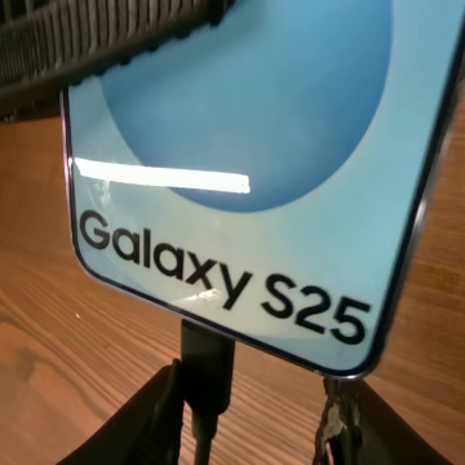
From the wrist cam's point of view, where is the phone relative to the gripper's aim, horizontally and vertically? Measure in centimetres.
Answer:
0.1 cm right and 5.4 cm up in the tool frame.
